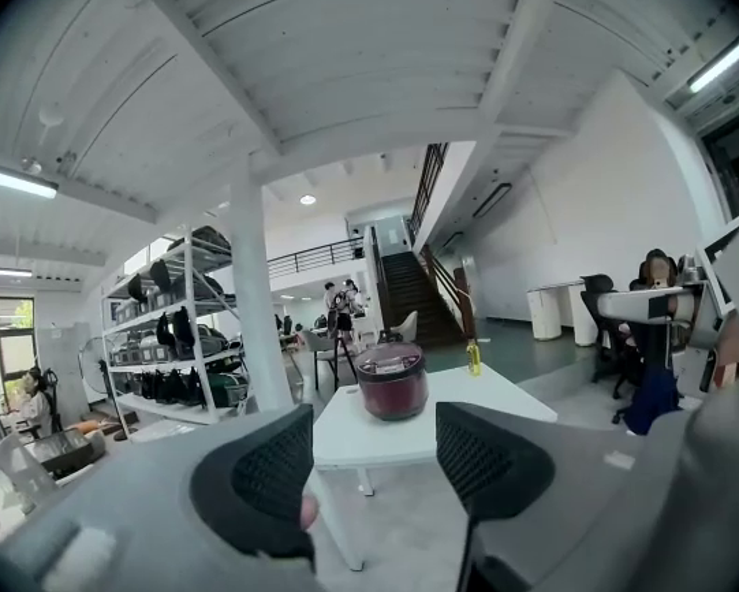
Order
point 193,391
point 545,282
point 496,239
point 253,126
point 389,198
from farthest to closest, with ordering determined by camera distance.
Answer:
1. point 389,198
2. point 496,239
3. point 545,282
4. point 253,126
5. point 193,391

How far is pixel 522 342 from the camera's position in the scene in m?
2.507

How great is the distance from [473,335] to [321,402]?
8.584 feet

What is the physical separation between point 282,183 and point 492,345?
7608 millimetres

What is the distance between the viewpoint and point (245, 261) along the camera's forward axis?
5.201 ft

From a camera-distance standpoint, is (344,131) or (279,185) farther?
(279,185)

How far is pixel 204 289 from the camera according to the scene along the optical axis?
1.315m

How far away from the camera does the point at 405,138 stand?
160.9 cm

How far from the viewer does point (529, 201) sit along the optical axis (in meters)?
2.625

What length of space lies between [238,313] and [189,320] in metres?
0.456

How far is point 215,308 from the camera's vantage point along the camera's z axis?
1.559m

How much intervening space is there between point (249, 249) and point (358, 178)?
6.971 metres

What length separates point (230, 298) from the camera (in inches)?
61.54

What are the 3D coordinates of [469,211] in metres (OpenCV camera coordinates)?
(2.113, -1.818, 3.973)

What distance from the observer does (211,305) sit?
1.422 meters

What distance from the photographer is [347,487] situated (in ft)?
3.249

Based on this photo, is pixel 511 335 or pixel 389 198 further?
pixel 389 198

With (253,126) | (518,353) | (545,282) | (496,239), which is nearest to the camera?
(253,126)

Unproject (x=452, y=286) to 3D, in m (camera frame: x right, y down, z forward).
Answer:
(1.633, -0.195, 3.868)

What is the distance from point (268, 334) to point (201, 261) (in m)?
0.917

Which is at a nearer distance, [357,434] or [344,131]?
[357,434]

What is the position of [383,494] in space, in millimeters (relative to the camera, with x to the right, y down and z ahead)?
(77, 1129, 887)

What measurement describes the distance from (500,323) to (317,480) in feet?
15.712
